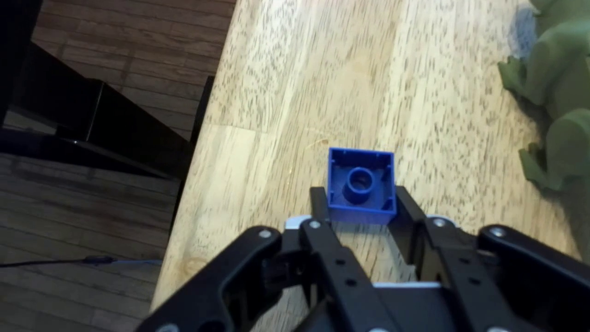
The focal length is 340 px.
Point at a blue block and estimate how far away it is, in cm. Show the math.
Location: (361, 183)
Endpoints: (361, 223), (364, 150)
Apparent size = √((364 - 361)² + (223 - 150)²) = 73 px
Actual size ≈ 3.5 cm
Distance from the camera = focal length · actual size / apparent size = 340 · 3.5 / 73 = 16.3 cm
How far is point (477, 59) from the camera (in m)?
0.20
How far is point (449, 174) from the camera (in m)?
0.19
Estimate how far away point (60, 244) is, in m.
1.16
